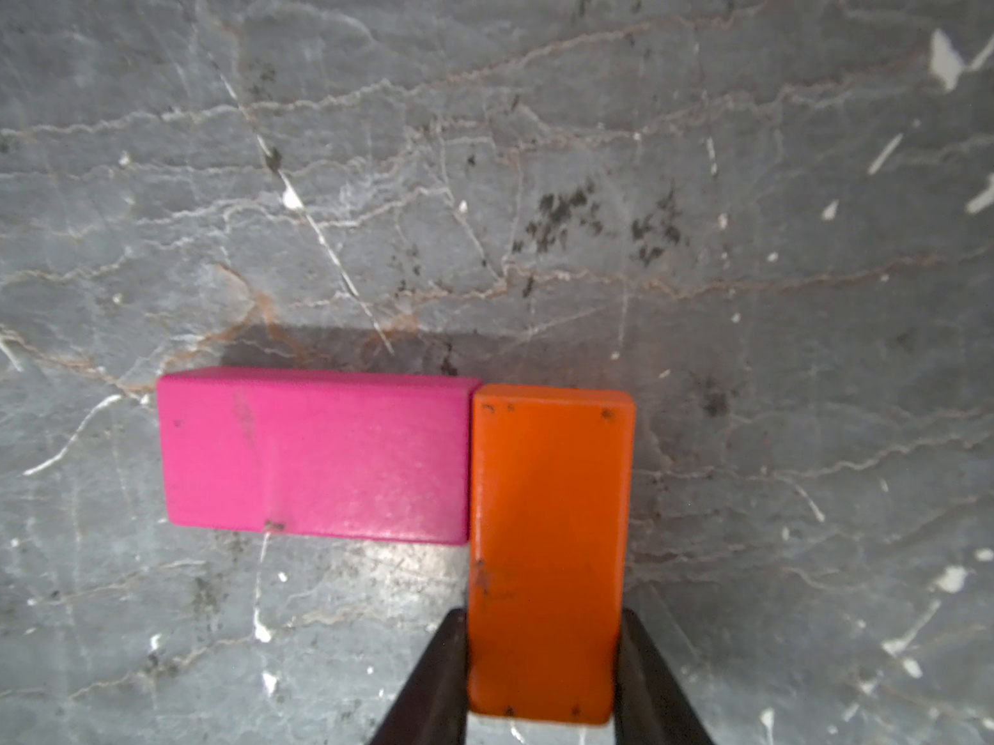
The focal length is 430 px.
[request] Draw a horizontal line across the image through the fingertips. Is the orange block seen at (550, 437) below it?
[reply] no
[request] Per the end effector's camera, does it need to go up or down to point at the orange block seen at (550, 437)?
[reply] up
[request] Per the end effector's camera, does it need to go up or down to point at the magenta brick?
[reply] up
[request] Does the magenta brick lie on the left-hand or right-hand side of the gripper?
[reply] left
